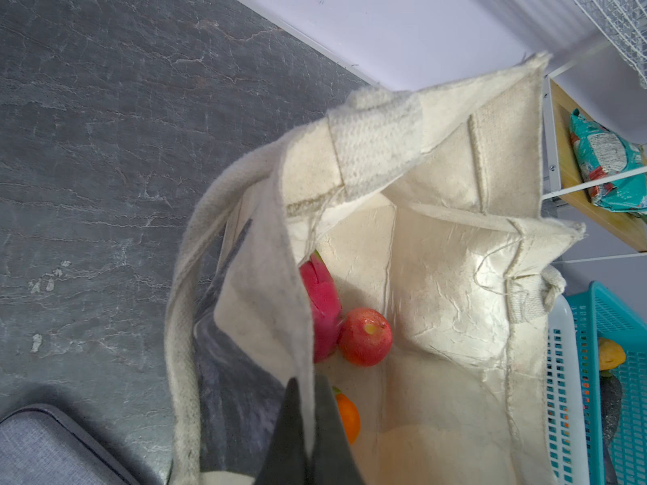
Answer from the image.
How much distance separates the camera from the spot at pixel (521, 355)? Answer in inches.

11.2

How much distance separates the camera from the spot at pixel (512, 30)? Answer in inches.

17.5

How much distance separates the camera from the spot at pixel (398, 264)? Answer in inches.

14.0

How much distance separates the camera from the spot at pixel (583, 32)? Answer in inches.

17.4

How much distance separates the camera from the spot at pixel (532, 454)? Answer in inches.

10.3

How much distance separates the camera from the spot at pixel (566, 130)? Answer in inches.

18.0

